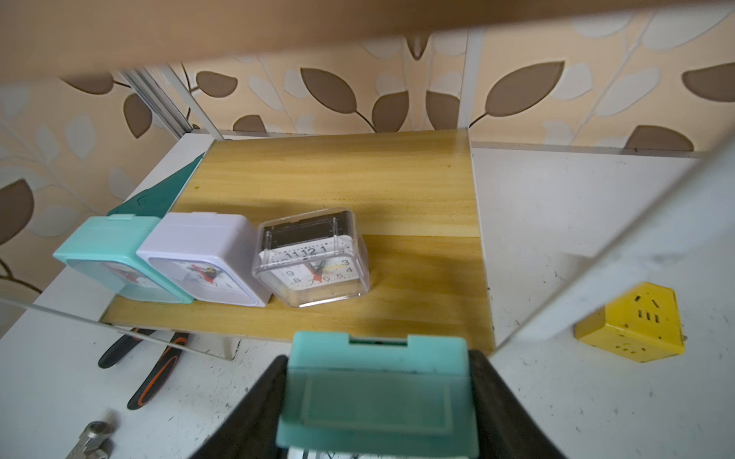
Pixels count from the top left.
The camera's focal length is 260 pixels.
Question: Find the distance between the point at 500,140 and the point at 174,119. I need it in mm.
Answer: around 739 millimeters

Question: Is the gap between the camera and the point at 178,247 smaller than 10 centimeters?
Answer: nope

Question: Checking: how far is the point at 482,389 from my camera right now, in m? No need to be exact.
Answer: around 0.08 meters

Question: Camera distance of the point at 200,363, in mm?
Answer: around 331 millimeters

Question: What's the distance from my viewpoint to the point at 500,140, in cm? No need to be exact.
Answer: around 48 centimeters

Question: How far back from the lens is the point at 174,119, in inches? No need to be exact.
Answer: around 24 inches

